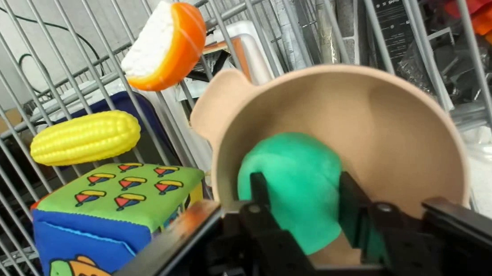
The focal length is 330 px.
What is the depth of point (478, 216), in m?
0.121
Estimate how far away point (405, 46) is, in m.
0.576
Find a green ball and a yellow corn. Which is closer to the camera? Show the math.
Green ball: at (298, 164), depth ≈ 15.8 cm
Yellow corn: at (94, 137), depth ≈ 21.1 cm
Comparison: 15.8 < 21.1
Closer to the camera: green ball
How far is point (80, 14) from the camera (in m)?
1.002
